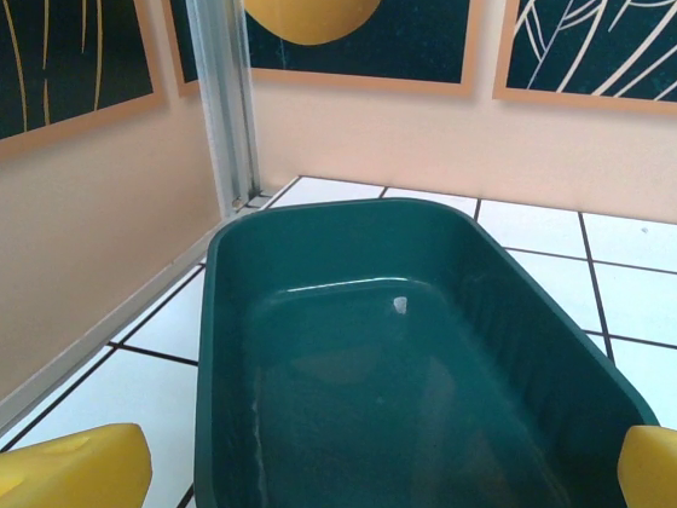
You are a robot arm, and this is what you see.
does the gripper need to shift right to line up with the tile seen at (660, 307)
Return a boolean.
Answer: true
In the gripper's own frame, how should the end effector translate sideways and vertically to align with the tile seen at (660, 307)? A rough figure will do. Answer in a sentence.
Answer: The gripper should go 0.20 meters right and 0.10 meters down.
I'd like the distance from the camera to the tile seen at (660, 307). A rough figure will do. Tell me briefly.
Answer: Looks like 0.34 meters.
